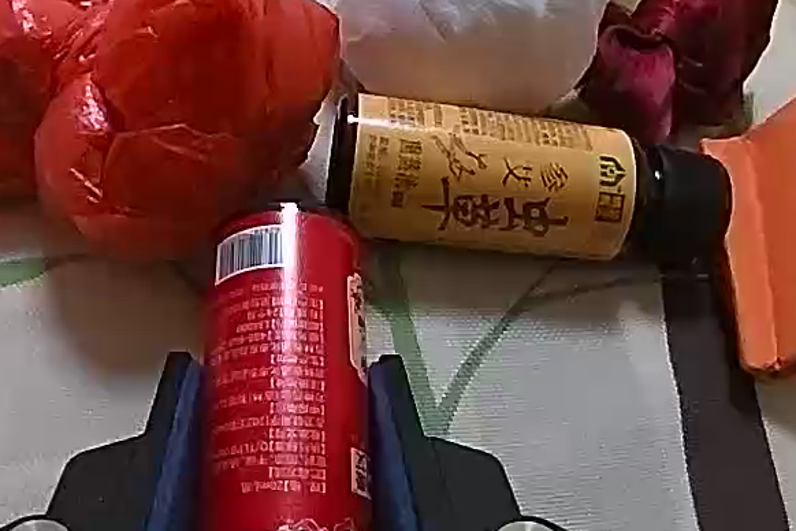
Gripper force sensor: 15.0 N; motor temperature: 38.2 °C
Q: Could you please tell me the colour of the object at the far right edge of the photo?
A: The object at the far right edge is orange.
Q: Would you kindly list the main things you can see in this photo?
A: I can see a red cylindrical container between gripper jaws, a dark bottle with a yellowish label, a shiny red bag, a white crumpled item, a dark red crumpled item and an orange object on a patterned cloth.
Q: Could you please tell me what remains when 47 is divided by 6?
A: A remainder of 5
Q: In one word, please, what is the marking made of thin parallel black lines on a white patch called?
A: Barcode
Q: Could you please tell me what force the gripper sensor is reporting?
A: The gripper force sensor is reporting 15.0 N.
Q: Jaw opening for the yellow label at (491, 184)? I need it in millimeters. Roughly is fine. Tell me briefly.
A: Somewhere near 23 millimetres.
